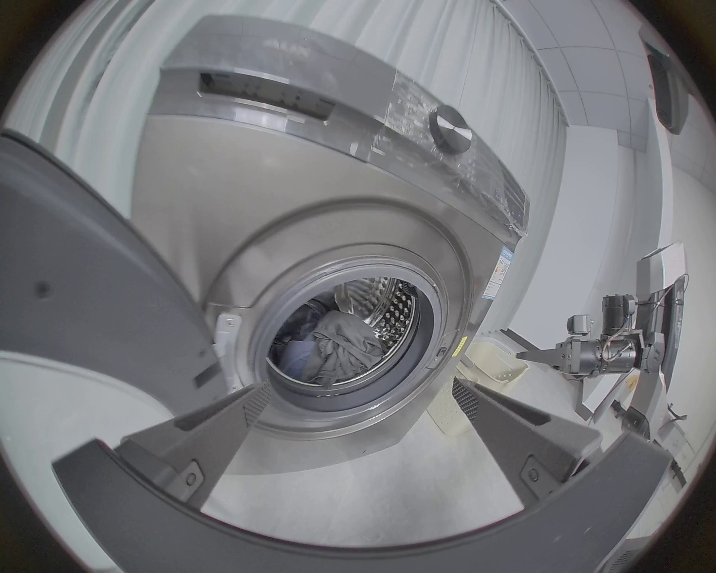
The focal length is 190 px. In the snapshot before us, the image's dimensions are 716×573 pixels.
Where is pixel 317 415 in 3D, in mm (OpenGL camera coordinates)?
(-74, -243, -316)

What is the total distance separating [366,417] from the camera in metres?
0.370

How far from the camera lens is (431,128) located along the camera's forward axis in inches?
6.29

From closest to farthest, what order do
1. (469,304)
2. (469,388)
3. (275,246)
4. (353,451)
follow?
(469,388)
(275,246)
(469,304)
(353,451)

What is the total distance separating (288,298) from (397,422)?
1.540 ft

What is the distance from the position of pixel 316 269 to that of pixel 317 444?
0.406 m

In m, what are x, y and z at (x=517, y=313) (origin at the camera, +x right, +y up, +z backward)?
(1.997, -0.343, -1.959)

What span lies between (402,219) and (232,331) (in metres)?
0.227

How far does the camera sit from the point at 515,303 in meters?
1.835

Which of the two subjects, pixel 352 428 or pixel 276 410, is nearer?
pixel 276 410

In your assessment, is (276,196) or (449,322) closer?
(276,196)

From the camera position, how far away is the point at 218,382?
0.157 metres

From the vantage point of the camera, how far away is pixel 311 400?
1.134 ft

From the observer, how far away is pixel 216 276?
159 millimetres

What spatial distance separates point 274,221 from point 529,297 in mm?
2738

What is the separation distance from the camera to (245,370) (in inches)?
8.50

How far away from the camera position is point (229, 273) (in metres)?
0.165

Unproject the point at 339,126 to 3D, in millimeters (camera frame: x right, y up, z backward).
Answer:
(-15, 136, -136)

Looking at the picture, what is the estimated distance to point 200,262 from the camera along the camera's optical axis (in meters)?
0.146

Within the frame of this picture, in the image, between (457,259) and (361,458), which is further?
(361,458)

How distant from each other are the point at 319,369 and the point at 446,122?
48.3 centimetres

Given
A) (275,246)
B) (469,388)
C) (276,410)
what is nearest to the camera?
(469,388)

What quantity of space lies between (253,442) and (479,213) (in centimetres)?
55.2
